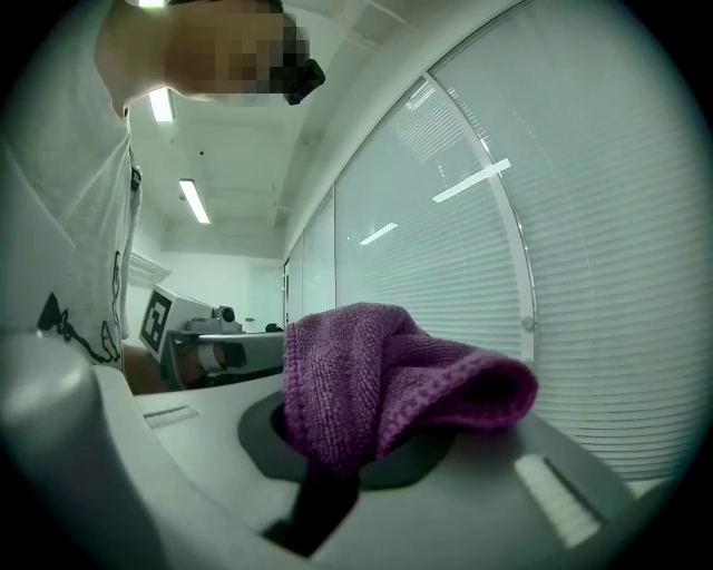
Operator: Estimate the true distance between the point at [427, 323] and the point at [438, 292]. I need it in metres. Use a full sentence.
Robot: The distance of the point at [427, 323] from the point at [438, 292] is about 0.131m.
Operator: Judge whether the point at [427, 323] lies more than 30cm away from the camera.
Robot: Yes
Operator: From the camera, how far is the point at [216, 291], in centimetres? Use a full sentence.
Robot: The point at [216, 291] appears at a camera distance of 350.8cm.
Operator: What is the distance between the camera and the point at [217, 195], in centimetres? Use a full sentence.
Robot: From the lens, the point at [217, 195] is about 261.5cm away.
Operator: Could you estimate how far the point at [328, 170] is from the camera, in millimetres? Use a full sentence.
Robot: Relative to the camera, the point at [328, 170] sits at a depth of 1566mm.
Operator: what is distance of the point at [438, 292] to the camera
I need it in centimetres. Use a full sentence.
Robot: The point at [438, 292] is at a depth of 57.4cm.
